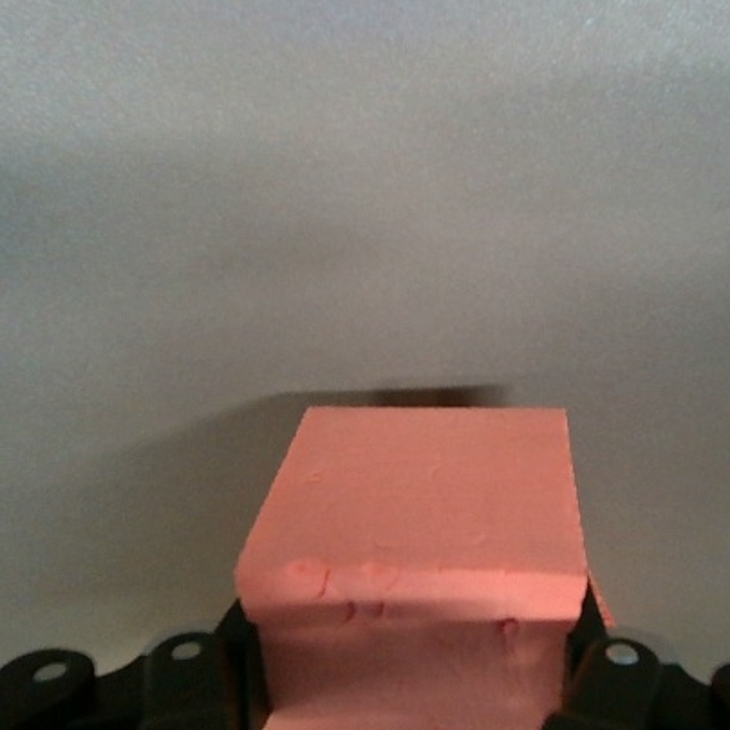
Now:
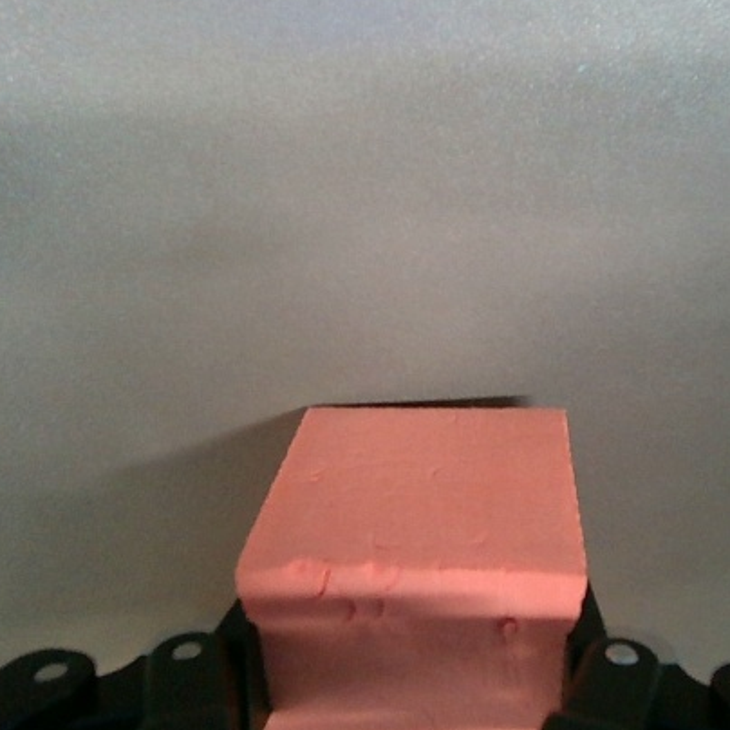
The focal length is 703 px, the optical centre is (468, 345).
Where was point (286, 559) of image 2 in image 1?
moved
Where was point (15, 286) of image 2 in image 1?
[83, 235]
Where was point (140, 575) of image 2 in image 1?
[195, 505]
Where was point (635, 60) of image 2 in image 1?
[639, 11]
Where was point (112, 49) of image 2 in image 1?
[165, 17]
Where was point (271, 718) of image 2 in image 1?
moved
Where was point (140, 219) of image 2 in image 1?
[191, 171]
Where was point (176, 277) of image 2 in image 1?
[223, 224]
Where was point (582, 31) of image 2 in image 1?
out of view
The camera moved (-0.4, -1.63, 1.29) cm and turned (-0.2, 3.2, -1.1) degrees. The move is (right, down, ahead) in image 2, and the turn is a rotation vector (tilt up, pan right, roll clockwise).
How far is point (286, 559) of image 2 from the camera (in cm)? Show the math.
Match in image 1: it moved, so can't triangulate
Estimated depth ≈ 12.1 cm
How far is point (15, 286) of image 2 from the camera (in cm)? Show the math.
Match in image 1: (83, 235)
Lens distortion: small
Corrected for the turn = (83, 235) rotated by (0.2, -3.2, 1.1) degrees = (32, 221)
Disparity in y = 221 − 286 = -65 px
Pixels from centre = 221 − 345 = -124 px
Depth = (focal length × move down − pixels from centre × move ahead) / disparity = (703 × (-1.63) − (-124) × 1.29) / (-65) = (-1145.89 − (-159.96)) / (-65) = -985.93 / (-65) = 15.2 cm
